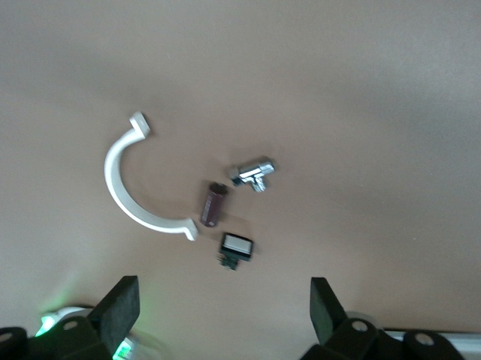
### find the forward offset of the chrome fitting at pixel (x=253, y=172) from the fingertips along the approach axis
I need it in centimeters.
23 centimeters from the fingertips.

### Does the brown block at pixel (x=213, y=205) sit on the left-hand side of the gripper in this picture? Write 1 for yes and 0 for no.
1

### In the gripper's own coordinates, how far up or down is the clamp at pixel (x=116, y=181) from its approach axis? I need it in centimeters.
Shift 4 centimeters up.

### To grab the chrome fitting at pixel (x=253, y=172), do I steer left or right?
My answer: right.

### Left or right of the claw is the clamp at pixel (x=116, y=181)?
Left.

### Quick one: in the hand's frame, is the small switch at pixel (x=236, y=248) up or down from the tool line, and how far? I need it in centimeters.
Shift 6 centimeters down.

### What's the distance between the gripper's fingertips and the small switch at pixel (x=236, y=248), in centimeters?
Approximately 28 centimeters.

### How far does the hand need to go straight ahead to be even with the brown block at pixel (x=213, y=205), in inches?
Estimated 10 inches.

